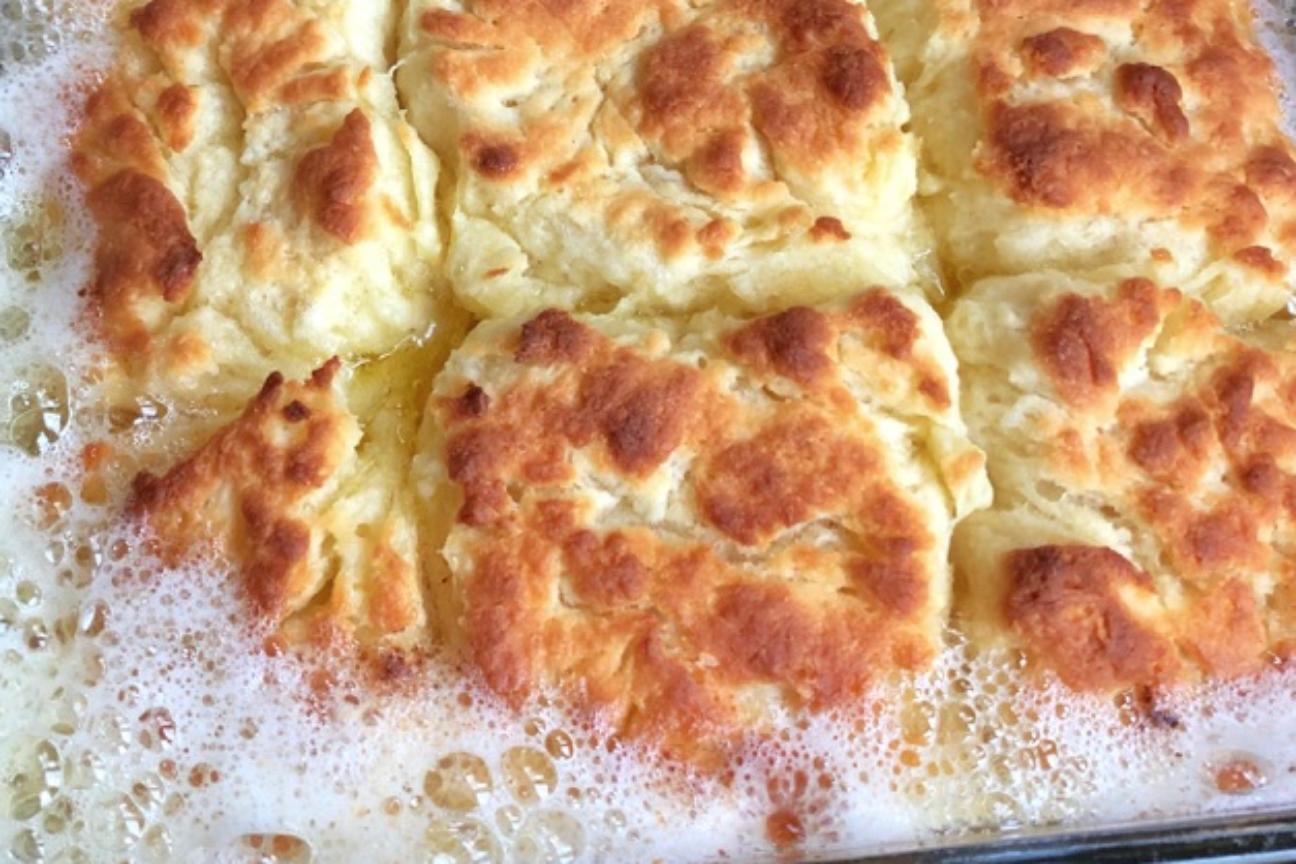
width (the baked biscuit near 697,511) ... 0.075 metres
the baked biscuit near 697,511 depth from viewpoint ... 0.305 metres
